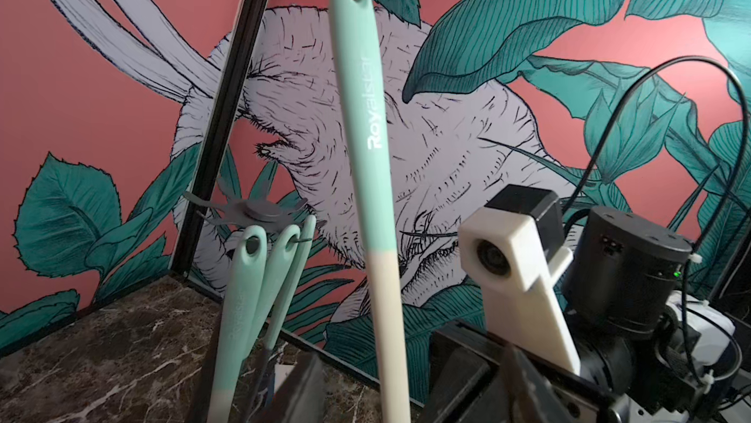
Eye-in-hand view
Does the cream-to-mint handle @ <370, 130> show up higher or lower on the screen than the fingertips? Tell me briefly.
In the image, the cream-to-mint handle @ <370, 130> appears higher than the fingertips.
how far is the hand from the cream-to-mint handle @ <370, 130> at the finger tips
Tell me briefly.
Approximately 5.9 centimeters.
